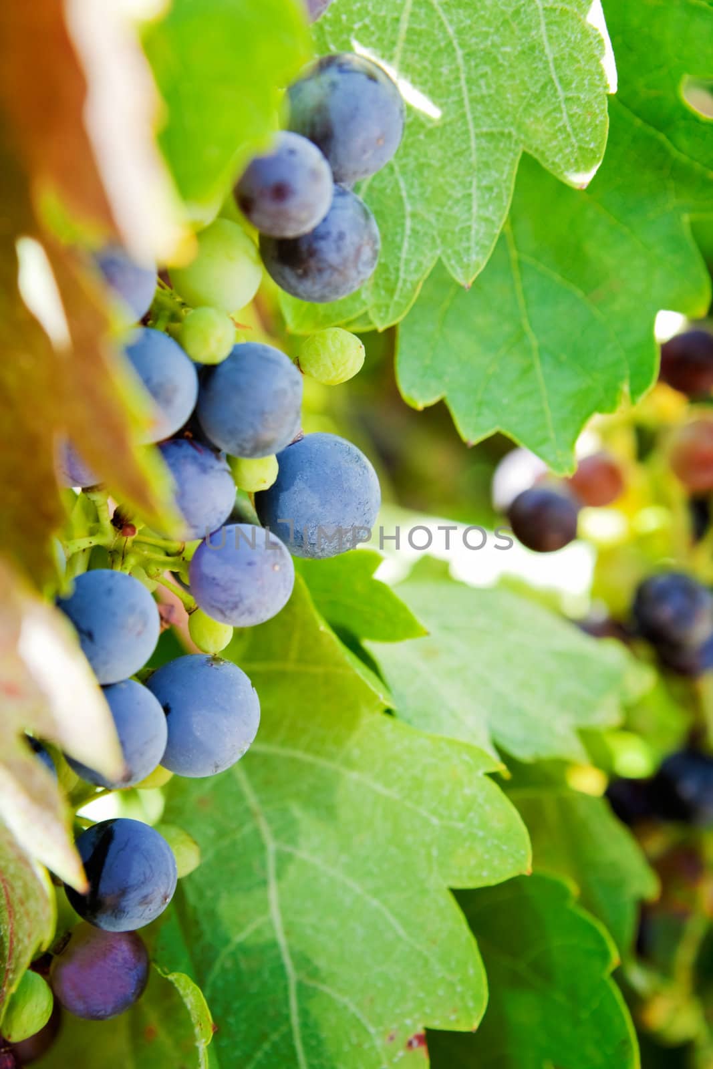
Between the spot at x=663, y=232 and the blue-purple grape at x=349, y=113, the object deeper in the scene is the spot at x=663, y=232.
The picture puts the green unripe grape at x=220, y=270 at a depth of 17cm.
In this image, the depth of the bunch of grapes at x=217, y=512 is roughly 17cm.
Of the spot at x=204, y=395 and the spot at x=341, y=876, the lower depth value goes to the spot at x=204, y=395.
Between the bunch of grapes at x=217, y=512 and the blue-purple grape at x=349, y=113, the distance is 5cm.
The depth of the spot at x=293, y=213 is 16cm.
